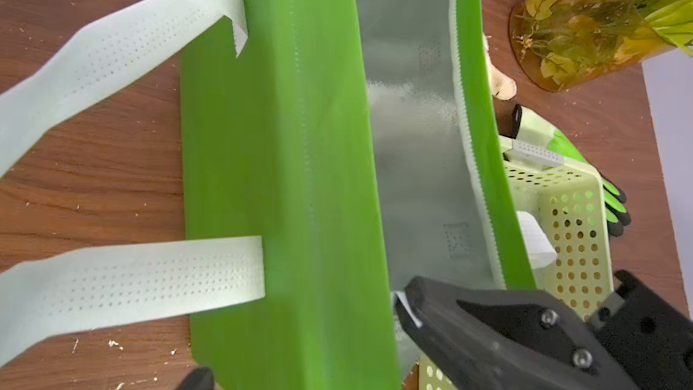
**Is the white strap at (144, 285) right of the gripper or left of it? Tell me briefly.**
The white strap at (144, 285)? left.

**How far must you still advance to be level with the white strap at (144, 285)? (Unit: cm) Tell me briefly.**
About 4.1cm, forward only.

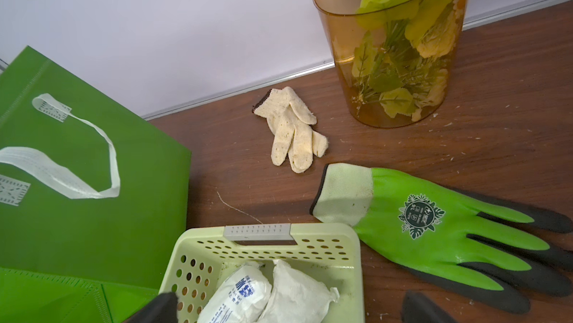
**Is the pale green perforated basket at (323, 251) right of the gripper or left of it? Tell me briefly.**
The pale green perforated basket? right.

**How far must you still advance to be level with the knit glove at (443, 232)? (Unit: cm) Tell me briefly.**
About 12.6cm, forward only.

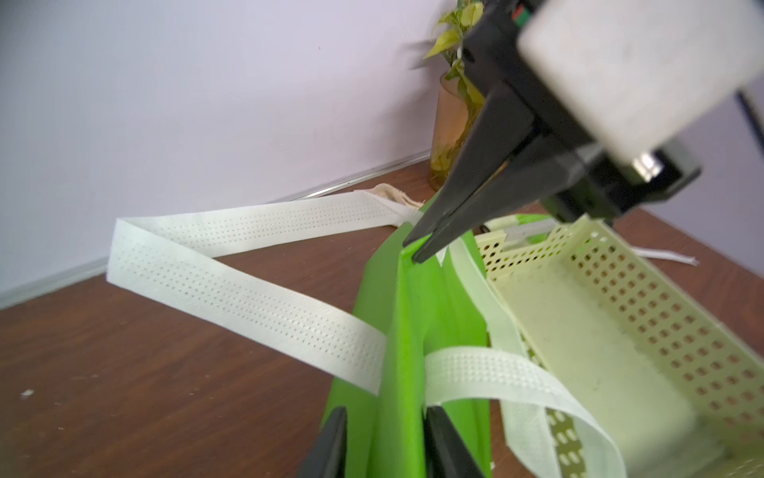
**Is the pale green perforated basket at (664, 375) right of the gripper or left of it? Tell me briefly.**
The pale green perforated basket? right.

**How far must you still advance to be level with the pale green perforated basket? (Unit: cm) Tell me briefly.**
About 16.3cm, forward only.

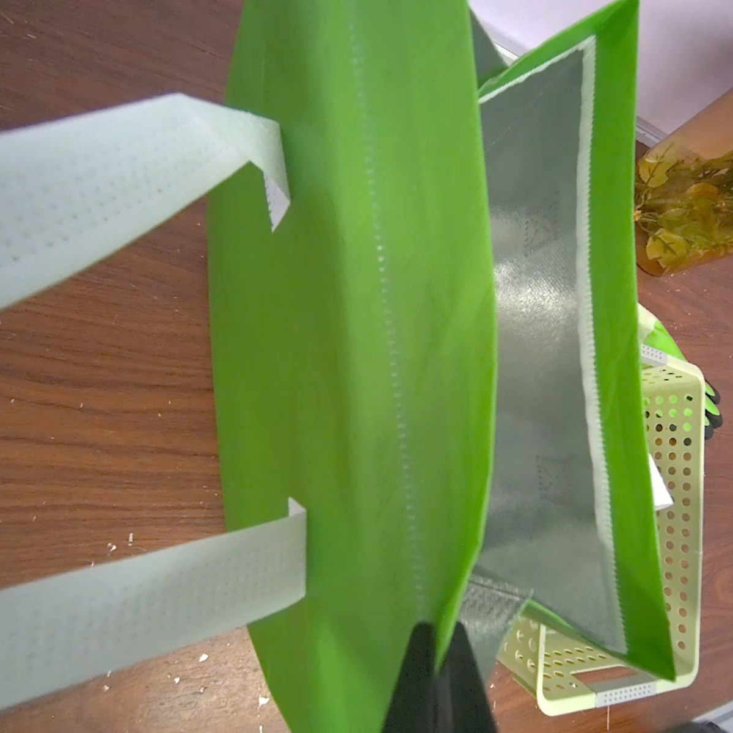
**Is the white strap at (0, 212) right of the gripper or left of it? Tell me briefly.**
The white strap at (0, 212)? left.

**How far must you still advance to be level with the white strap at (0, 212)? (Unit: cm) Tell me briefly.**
About 1.8cm, forward only.

